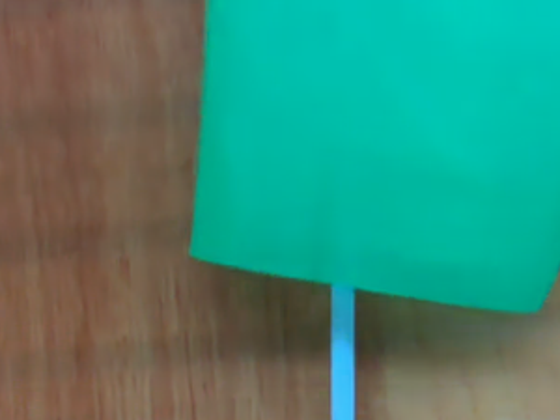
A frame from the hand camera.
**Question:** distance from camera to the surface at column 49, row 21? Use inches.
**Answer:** The surface at column 49, row 21 sits about 11.3 in away.

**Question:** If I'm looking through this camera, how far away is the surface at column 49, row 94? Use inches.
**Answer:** Depth: 11.3 in.

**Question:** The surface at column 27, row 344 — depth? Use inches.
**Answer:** 11.3 in, roughly.

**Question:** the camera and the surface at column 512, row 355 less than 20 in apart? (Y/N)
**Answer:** Y

